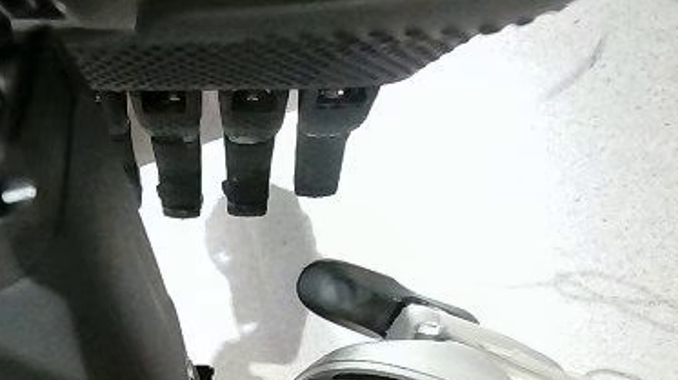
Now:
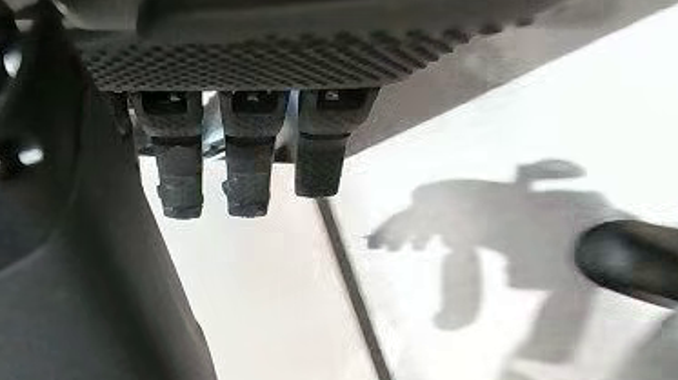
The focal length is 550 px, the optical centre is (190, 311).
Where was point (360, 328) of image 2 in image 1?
hidden
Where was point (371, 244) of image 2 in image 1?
hidden
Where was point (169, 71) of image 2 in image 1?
on the gripper
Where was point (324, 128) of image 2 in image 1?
on the gripper
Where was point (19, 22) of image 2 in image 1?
on the gripper
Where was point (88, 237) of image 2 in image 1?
on the gripper
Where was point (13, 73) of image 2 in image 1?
on the gripper
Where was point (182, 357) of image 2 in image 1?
on the gripper
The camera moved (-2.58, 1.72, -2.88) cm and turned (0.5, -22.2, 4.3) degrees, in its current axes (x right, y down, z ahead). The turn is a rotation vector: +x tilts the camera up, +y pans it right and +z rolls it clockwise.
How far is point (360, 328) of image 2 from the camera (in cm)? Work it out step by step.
Match in image 1: hidden, so can't triangulate
Depth by eye ≈ 69.3 cm
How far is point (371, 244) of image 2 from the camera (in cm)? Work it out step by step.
Match in image 1: hidden, so can't triangulate
Depth by eye ≈ 73.4 cm
